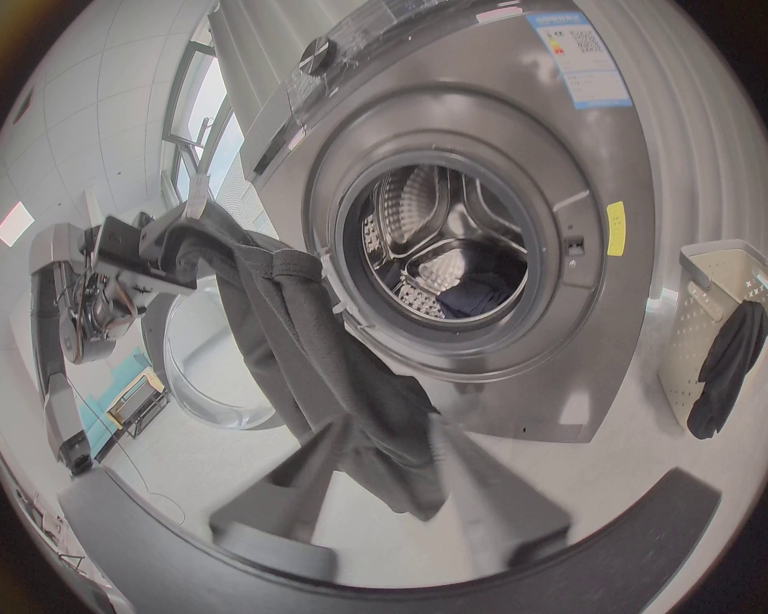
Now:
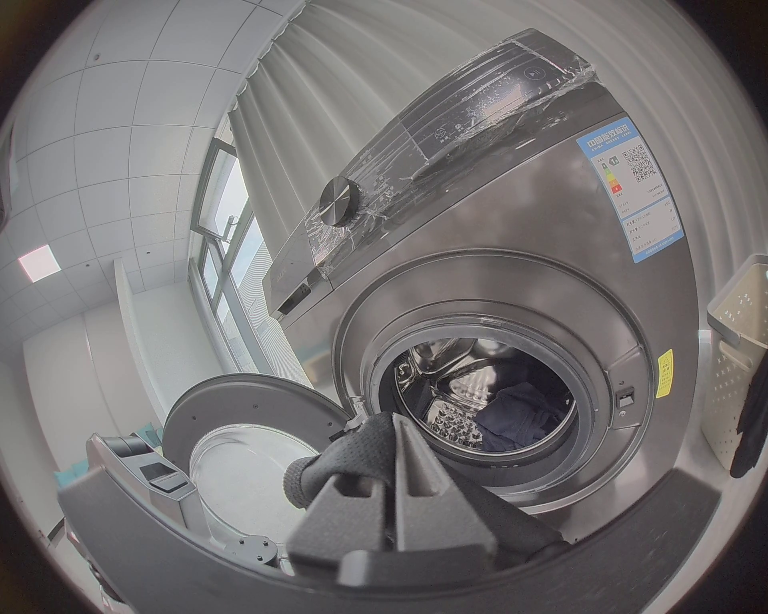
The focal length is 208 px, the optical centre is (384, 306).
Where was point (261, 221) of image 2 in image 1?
[240, 114]
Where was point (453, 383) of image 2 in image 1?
[421, 267]
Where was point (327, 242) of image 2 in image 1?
[304, 91]
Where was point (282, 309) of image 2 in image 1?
[257, 170]
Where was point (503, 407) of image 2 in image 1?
[465, 288]
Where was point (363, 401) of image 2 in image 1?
[329, 254]
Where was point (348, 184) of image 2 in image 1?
[328, 41]
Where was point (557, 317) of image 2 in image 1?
[504, 149]
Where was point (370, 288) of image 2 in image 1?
[339, 127]
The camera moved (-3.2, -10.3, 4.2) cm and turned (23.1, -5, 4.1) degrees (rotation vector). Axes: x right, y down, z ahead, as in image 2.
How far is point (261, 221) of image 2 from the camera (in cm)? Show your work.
Same point in image 1: (240, 114)
Lens distortion: too large to triangulate
Depth ~ 112.1 cm
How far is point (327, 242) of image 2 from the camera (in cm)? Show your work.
Same point in image 1: (304, 91)
Lens distortion: too large to triangulate
Depth ~ 25.0 cm
